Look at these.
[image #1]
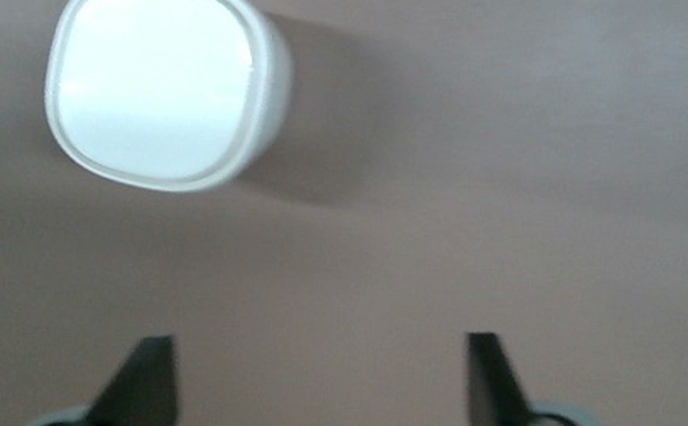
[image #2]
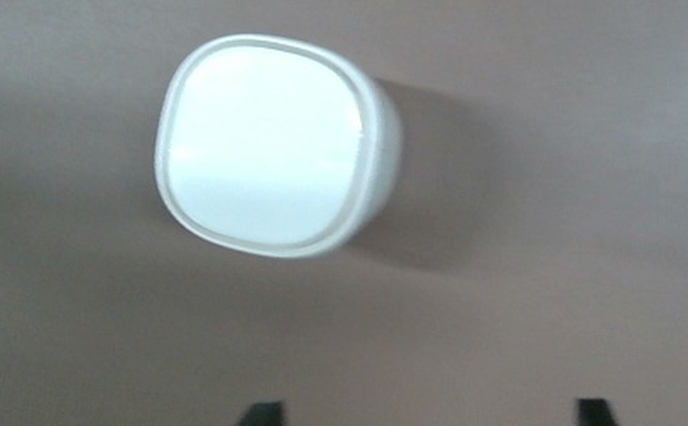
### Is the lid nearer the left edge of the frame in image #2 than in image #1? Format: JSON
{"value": "no"}

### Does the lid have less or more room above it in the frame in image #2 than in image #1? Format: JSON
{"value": "more"}

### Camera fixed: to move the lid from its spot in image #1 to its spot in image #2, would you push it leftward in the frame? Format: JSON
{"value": "no"}

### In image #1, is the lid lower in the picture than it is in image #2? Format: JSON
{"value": "no"}

